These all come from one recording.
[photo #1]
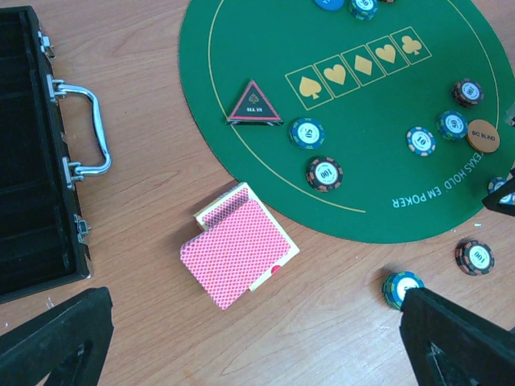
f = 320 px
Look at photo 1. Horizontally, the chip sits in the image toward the right.
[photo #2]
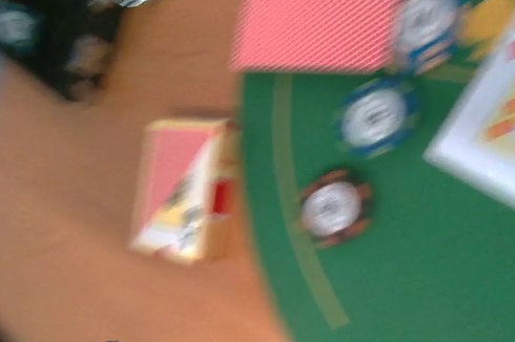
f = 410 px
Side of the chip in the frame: right.
